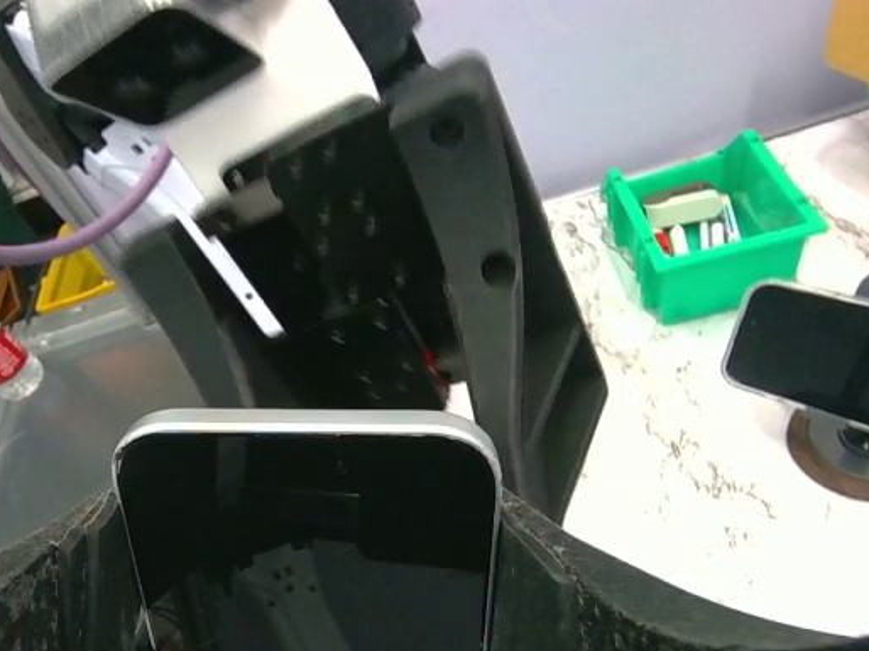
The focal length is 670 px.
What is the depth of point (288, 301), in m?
0.201
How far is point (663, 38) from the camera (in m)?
0.634
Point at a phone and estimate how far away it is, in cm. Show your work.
Position in the image: (798, 350)
Edge pixels: (795, 404), (828, 293)
Size in pixels = sqrt((828 - 795)^2 + (404 - 293)^2) = 116 px
Physical size ≈ 7.2 cm
Distance = focal length * physical size / size in pixels = 670 * 7.2 / 116 = 41.6 cm
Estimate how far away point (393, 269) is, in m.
0.185
